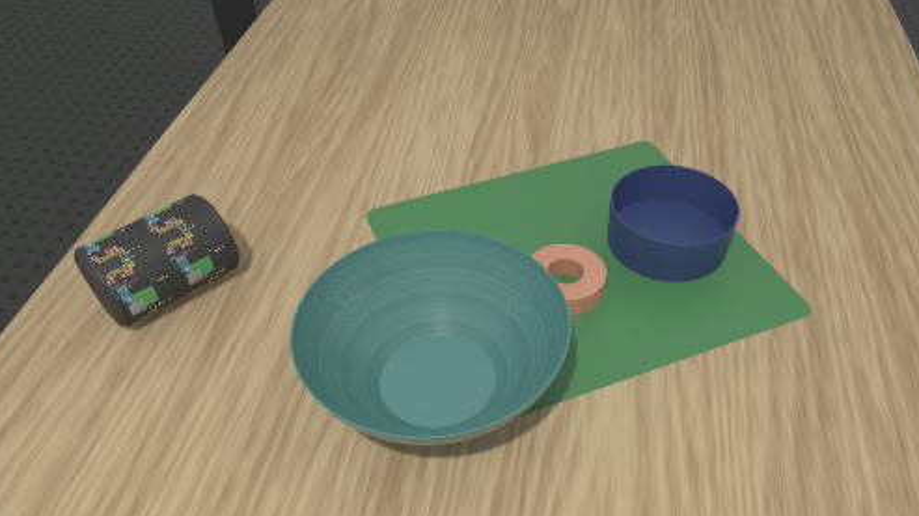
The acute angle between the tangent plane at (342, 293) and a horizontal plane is 57 degrees.
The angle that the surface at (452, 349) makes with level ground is 0 degrees.
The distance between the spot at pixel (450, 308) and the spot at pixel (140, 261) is 25 centimeters.
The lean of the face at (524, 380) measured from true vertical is 43 degrees.
